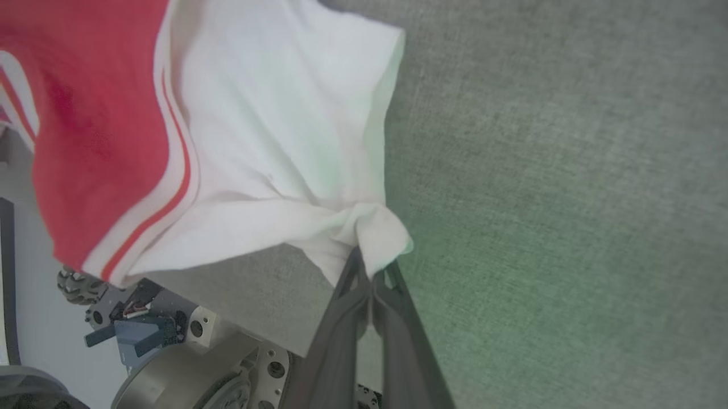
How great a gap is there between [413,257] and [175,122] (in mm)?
117

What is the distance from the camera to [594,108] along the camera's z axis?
81 millimetres

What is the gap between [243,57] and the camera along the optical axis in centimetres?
10.5

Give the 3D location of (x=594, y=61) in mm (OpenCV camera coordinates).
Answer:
(67, -41, 78)

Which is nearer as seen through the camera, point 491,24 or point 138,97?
point 491,24

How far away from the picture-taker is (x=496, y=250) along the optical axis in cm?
9.7

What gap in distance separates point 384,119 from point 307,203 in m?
0.043

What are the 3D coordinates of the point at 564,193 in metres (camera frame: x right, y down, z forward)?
(0.064, -0.003, 0.087)

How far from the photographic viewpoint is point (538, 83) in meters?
0.083

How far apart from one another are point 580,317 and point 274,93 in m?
0.135

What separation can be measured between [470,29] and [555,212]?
6.4 centimetres

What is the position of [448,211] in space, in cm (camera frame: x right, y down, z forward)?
(3.0, 0.3, 9.8)

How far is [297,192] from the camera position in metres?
0.110

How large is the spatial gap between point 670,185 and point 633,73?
35 mm

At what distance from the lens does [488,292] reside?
101 millimetres

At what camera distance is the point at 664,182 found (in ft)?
0.259

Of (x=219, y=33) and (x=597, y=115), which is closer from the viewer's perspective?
(x=597, y=115)

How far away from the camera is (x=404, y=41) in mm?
90

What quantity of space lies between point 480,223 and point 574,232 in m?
0.029

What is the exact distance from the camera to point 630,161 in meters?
0.081
